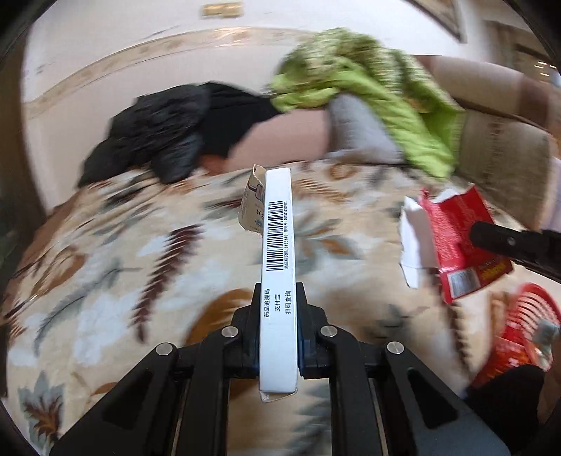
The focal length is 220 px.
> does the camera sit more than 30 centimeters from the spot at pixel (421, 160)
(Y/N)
Y
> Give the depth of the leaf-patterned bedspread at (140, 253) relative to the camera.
around 27.6 centimeters
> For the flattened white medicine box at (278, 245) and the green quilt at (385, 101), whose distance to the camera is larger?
the green quilt
